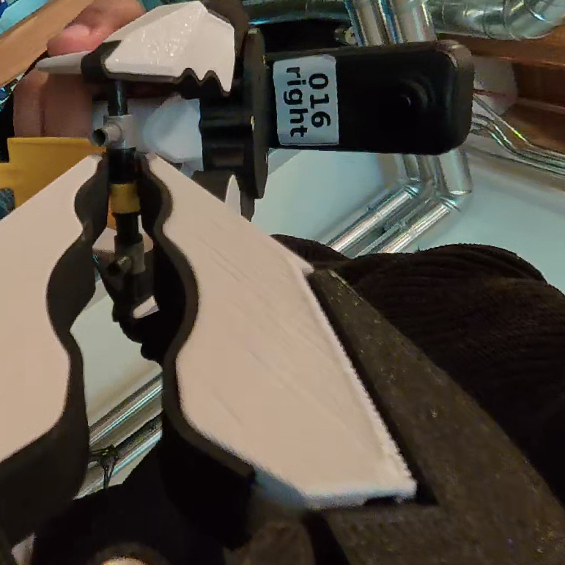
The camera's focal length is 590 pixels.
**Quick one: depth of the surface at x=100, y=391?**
Approximately 128.4 inches.

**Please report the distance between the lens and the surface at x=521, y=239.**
Approximately 125.7 inches.

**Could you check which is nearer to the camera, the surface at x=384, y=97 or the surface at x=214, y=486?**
The surface at x=214, y=486.

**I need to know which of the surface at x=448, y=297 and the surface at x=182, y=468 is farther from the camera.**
The surface at x=448, y=297.

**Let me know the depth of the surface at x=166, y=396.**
Approximately 3.0 inches.

